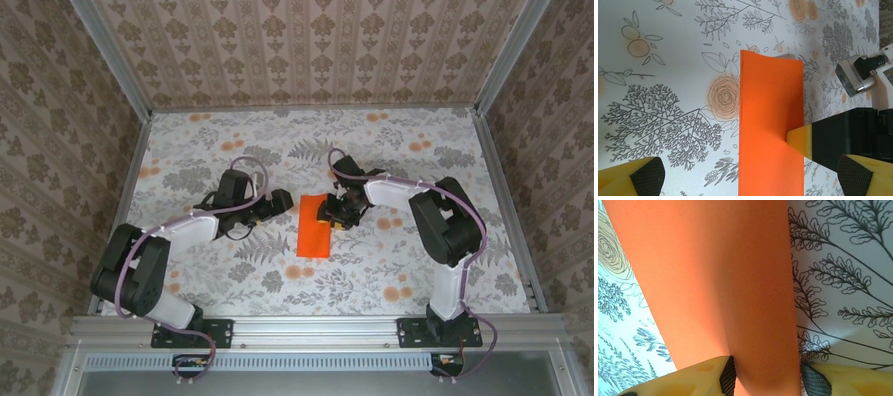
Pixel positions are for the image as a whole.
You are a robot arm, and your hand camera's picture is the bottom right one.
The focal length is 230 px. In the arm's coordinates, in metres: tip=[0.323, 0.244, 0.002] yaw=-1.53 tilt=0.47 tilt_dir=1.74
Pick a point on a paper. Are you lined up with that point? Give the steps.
Paper: at (702, 226)
Where the gripper would land: (776, 364)
Offset right in the image ≈ -0.027 m
Offset up in the image ≈ 0.055 m
Image right, in the arm's axes = (cos(yaw), sin(yaw)) = (cos(-1.53), sin(-1.53)) = (0.041, -0.999)
Image up, in the arm's axes = (-sin(yaw), cos(yaw)) = (0.999, 0.041)
Move = offset right · image right + offset up · image up = -0.027 · (0.041, -0.999) + 0.055 · (0.999, 0.041) = (0.054, 0.029) m
New position = tip + move = (0.323, 0.244) + (0.054, 0.029) = (0.377, 0.273) m
Distance to move = √(0.054² + 0.029²) = 0.061 m
Lined up (within 0.02 m)? 0.061 ≥ 0.02, so no
